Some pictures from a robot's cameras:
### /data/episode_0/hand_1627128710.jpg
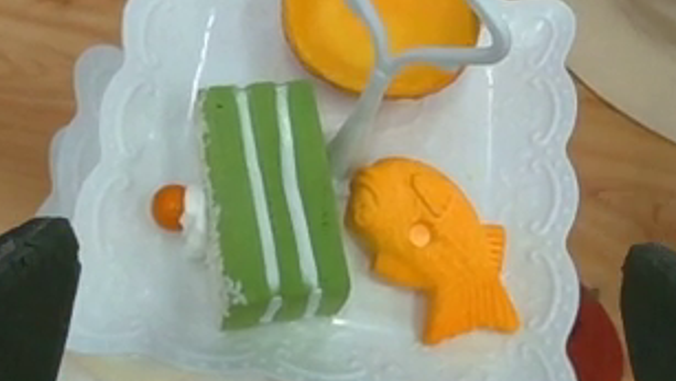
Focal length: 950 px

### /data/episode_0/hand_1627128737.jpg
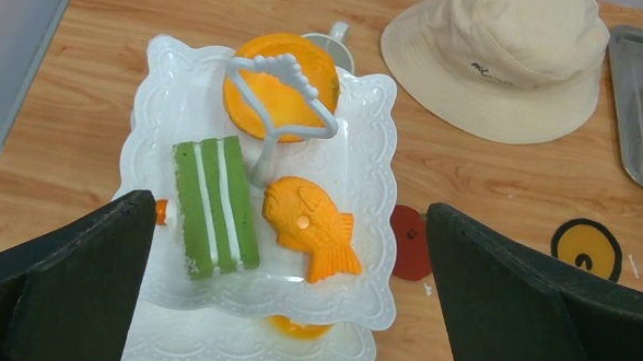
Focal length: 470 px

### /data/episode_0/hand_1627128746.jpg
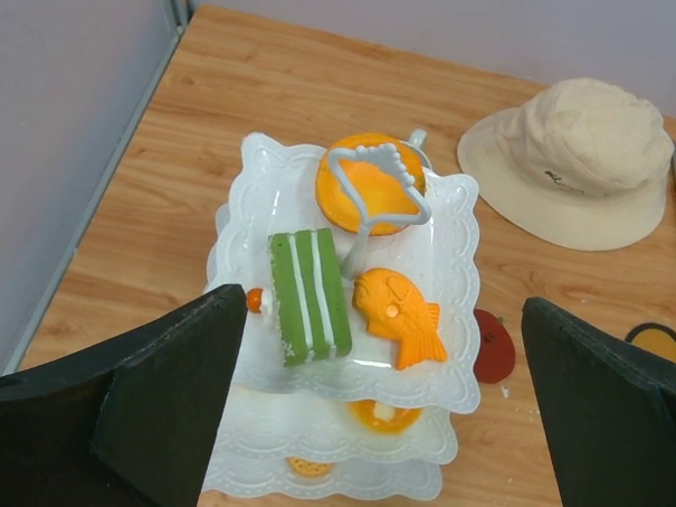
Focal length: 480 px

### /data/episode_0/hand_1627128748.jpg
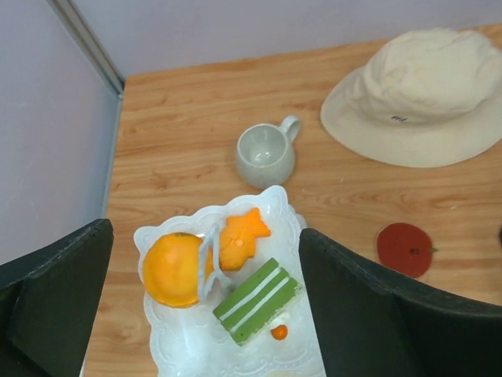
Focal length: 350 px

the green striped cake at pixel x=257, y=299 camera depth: 0.256m.
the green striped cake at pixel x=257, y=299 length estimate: 0.063m.
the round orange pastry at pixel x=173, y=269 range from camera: 0.276m.
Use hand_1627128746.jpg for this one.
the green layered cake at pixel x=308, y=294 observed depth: 0.236m.
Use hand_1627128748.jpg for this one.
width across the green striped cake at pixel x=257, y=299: 0.032m.
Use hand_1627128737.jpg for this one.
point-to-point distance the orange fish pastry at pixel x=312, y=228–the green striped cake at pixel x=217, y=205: 0.050m.
